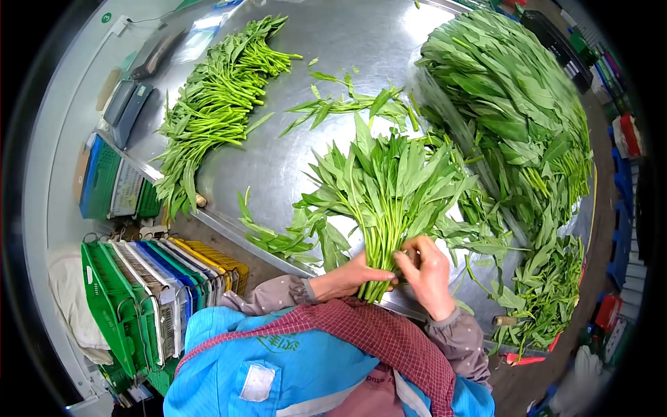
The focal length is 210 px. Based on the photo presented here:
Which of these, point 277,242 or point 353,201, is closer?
point 353,201

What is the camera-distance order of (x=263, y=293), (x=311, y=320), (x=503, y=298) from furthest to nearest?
(x=503, y=298) > (x=263, y=293) > (x=311, y=320)

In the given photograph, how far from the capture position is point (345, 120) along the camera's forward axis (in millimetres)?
475

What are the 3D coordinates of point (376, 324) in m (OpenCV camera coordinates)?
(0.067, 0.150, 0.254)

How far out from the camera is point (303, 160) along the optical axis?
0.480 meters

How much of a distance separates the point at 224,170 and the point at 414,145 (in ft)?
1.595

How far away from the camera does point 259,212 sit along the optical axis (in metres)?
0.495

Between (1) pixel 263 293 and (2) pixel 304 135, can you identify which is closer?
(1) pixel 263 293

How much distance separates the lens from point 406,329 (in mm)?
250

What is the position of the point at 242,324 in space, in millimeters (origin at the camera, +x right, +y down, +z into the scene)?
(-103, 136, 222)

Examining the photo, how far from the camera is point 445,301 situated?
262mm

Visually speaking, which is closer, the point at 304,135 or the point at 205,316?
the point at 205,316

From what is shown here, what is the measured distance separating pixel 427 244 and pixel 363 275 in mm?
112

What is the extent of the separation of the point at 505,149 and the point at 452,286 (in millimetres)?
315

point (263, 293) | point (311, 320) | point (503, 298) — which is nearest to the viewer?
point (311, 320)

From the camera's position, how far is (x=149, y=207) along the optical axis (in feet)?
4.482

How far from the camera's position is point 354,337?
214 mm

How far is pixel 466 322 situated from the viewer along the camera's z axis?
237 mm

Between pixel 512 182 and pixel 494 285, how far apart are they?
0.255 m

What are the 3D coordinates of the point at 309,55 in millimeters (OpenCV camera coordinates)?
(-51, -461, 496)

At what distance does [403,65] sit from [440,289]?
0.552 metres

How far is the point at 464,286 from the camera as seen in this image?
40.4cm

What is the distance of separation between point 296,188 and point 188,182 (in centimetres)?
30.9
